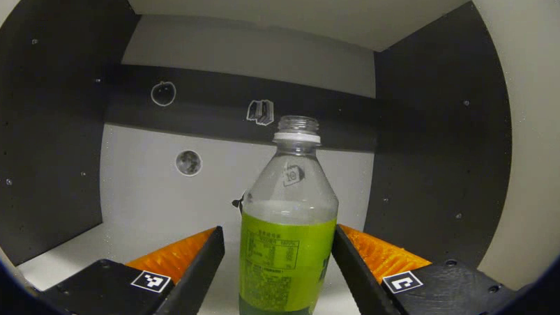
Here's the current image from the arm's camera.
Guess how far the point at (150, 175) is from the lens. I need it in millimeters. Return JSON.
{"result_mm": 302}
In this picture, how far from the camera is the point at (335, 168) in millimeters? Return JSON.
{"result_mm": 372}
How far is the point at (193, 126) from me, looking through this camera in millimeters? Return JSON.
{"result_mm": 310}
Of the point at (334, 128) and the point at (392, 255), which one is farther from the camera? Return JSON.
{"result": "point at (334, 128)"}
